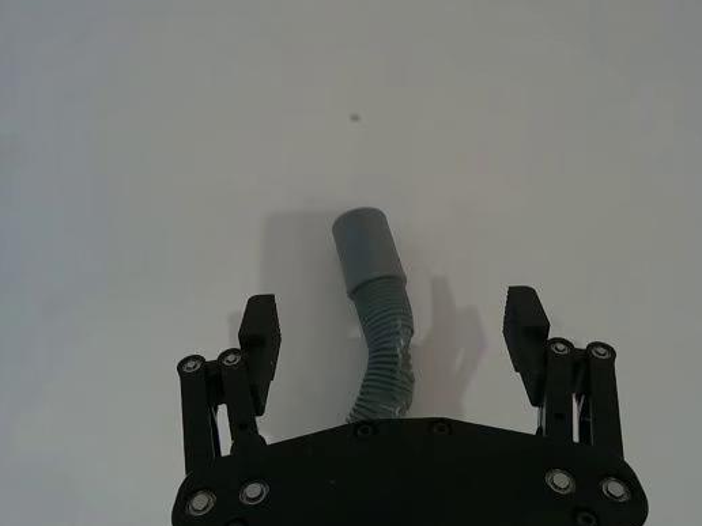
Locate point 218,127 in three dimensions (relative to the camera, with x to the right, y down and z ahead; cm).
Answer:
(-8.3, -8.5, 33.3)

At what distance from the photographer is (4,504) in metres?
0.255

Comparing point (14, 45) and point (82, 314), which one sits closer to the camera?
point (82, 314)

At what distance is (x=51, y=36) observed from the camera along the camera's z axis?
0.378 m

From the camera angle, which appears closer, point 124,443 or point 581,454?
point 581,454

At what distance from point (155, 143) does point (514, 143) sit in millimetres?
219

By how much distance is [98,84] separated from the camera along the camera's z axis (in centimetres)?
35.8

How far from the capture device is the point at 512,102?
0.320 metres

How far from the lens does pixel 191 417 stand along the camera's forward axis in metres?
0.143

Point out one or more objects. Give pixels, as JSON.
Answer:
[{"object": "ribbed stretch", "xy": [382, 348]}]

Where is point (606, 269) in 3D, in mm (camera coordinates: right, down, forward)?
(132, 4, 272)

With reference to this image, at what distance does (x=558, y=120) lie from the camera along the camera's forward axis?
31.3 centimetres

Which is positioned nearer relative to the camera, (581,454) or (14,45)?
(581,454)

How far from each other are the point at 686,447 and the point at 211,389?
212mm

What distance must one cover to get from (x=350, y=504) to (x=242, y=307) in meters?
0.190

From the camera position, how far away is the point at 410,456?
11.1cm

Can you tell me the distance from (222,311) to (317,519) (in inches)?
7.63

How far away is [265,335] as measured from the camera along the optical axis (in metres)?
0.164
